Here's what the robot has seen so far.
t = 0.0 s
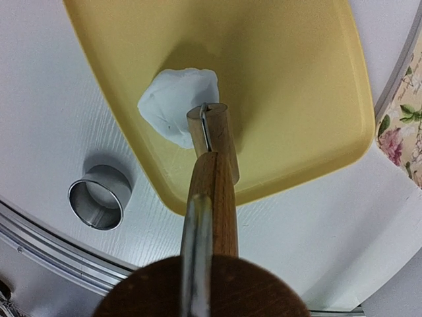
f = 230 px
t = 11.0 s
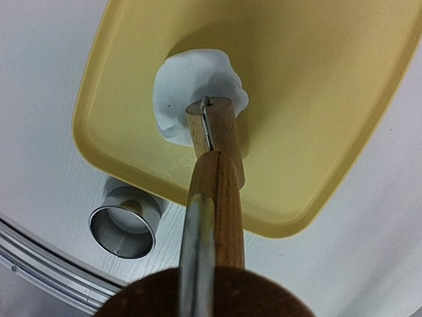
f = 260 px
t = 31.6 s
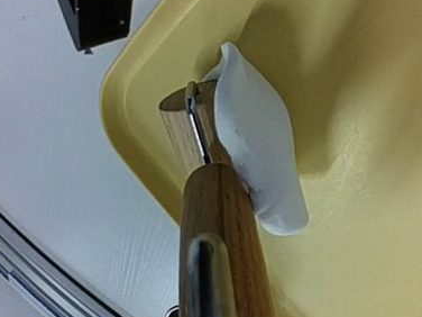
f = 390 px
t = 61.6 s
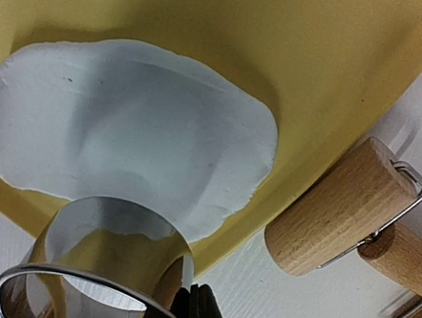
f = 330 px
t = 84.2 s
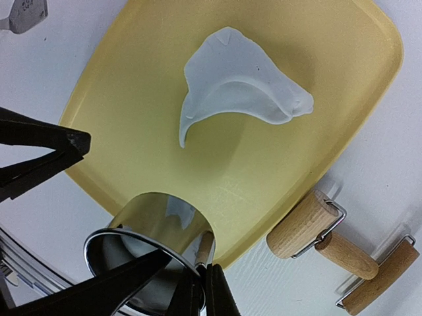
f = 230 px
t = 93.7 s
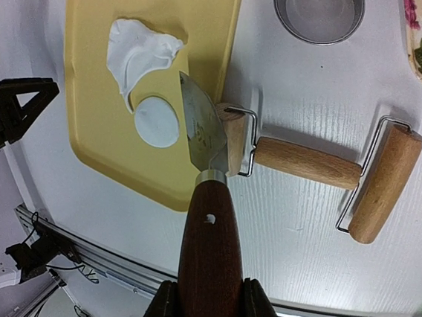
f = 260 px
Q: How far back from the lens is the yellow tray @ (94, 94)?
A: In this image, the depth of the yellow tray @ (94, 94) is roughly 29.3 centimetres.
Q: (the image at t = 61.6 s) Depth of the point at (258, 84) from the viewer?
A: From where the picture was taken, the point at (258, 84) is about 12.4 centimetres away.
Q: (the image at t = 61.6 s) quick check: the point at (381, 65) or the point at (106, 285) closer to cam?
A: Of the point at (381, 65) and the point at (106, 285), the lower depth value goes to the point at (106, 285).
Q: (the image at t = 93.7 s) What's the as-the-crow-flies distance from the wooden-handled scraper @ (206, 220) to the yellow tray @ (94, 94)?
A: The real-world distance between the wooden-handled scraper @ (206, 220) and the yellow tray @ (94, 94) is approximately 25.8 centimetres.
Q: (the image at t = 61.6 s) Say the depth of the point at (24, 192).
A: The point at (24, 192) lies at roughly 15.1 centimetres from the camera.
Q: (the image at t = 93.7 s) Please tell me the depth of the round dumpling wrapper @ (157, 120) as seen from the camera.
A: Looking through the camera, the round dumpling wrapper @ (157, 120) is about 26.1 centimetres away.
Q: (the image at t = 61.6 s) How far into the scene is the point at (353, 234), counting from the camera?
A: The distance from the camera to the point at (353, 234) comes out to 11.5 centimetres.
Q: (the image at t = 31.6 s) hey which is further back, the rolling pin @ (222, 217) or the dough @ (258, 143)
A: Seen from the camera, of the rolling pin @ (222, 217) and the dough @ (258, 143) the further one is the dough.
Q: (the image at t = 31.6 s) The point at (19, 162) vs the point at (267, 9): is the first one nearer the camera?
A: no
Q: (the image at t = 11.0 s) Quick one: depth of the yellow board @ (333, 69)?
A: The image puts the yellow board @ (333, 69) at a depth of 16.8 centimetres.
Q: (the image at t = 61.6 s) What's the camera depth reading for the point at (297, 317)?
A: The point at (297, 317) is at a depth of 19.3 centimetres.
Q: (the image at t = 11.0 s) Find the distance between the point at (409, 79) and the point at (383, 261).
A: Taking depth into account, the point at (409, 79) and the point at (383, 261) are 21.9 centimetres apart.
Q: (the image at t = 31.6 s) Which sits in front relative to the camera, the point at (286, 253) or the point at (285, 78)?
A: Weighing the point at (286, 253) against the point at (285, 78) for camera distance, the nearer is the point at (285, 78).
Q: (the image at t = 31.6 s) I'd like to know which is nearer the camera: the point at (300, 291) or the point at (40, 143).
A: Between the point at (300, 291) and the point at (40, 143), the one closer to the camera is the point at (300, 291).
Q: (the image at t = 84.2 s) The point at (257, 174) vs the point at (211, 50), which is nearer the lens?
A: Between the point at (257, 174) and the point at (211, 50), the one that comes first in depth is the point at (211, 50).
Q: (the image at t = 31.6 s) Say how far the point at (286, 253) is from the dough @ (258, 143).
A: The Euclidean distance from the point at (286, 253) to the dough @ (258, 143) measures 8.4 centimetres.
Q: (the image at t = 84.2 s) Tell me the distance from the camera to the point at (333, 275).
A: The estimated depth of the point at (333, 275) from the camera is 20.2 centimetres.
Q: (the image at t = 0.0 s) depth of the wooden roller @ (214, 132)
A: The distance from the camera to the wooden roller @ (214, 132) comes out to 14.6 centimetres.
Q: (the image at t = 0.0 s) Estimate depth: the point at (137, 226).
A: The point at (137, 226) sits 25.1 centimetres from the camera.
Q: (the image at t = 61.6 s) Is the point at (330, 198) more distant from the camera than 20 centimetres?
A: no
